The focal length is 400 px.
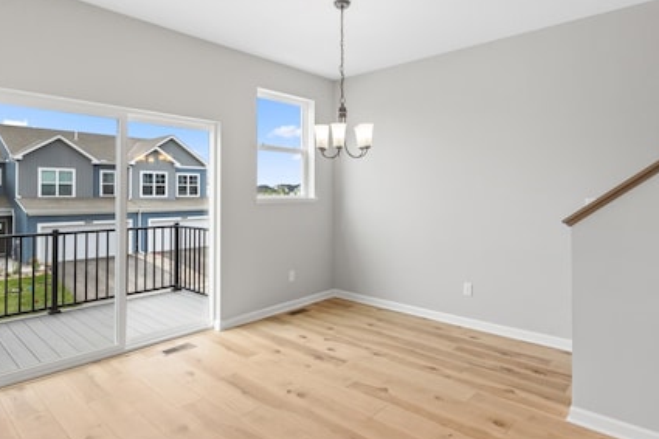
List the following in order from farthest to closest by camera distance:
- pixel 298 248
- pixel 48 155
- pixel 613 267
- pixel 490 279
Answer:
pixel 298 248 > pixel 490 279 > pixel 48 155 > pixel 613 267

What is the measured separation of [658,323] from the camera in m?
2.24

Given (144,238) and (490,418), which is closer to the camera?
(490,418)

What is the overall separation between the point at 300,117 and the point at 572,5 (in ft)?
9.88

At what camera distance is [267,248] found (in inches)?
177

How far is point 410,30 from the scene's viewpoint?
3590mm

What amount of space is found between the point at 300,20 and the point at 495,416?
10.8 ft

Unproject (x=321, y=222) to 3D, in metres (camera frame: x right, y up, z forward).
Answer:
(-0.10, -0.02, 5.15)

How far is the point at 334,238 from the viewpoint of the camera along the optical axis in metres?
5.32

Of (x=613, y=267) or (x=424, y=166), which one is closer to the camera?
(x=613, y=267)

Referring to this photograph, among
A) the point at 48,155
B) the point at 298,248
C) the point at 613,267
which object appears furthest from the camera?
the point at 298,248

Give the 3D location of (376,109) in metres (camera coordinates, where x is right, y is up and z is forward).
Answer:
(0.56, 1.35, 4.77)

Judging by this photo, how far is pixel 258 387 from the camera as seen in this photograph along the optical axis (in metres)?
2.89

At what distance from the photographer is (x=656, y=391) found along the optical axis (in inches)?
88.8

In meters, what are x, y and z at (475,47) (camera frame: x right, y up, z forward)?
(1.47, 1.75, 3.96)

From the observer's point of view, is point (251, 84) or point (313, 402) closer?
point (313, 402)

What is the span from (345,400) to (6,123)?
3.05m

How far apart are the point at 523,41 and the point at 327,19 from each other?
6.10 feet

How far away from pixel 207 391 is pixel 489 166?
3172 mm

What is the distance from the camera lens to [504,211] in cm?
388

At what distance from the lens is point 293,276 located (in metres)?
4.81

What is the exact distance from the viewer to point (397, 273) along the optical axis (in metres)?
4.70

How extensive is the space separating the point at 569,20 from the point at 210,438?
419 cm
